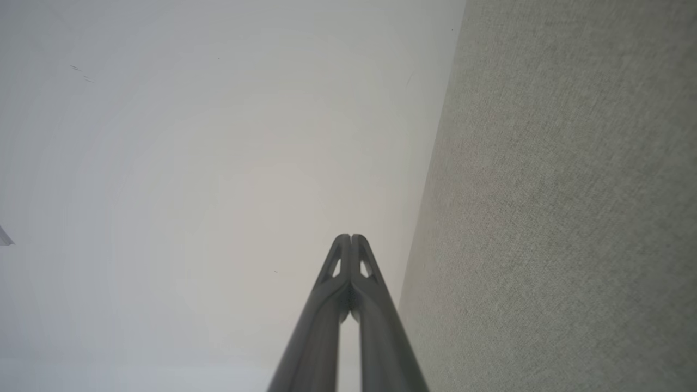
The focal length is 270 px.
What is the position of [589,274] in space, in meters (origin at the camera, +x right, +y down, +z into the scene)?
(0.124, 0.040, 0.134)

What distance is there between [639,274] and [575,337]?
0.053 m

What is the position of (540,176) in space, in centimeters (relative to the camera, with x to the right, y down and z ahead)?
(12.0, -1.2, 16.6)

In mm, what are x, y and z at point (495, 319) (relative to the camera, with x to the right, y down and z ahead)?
(118, 100, 214)

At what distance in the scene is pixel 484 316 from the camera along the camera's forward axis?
228 millimetres

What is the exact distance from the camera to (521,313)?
0.601 ft

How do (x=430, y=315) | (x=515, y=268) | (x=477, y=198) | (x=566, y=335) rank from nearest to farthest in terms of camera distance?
(x=566, y=335) < (x=515, y=268) < (x=477, y=198) < (x=430, y=315)

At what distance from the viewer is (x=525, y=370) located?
18.0 cm

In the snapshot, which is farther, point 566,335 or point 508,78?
point 508,78

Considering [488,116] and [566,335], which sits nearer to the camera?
[566,335]

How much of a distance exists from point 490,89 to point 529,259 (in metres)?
0.141

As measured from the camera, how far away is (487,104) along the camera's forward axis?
23.0 cm

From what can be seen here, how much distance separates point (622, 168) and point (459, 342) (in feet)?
0.758

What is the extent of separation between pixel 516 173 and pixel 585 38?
0.281ft

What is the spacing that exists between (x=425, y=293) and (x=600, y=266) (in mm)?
287

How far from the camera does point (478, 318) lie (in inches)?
9.33

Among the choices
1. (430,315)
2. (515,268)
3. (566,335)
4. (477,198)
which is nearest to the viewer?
(566,335)

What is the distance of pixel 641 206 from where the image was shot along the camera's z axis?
11.1cm

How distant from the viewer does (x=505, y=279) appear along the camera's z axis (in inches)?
7.91

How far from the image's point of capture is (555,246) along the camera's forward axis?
0.155 metres

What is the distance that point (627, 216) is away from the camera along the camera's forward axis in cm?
11.6

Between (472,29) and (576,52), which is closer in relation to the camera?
(576,52)

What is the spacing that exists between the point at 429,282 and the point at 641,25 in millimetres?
329
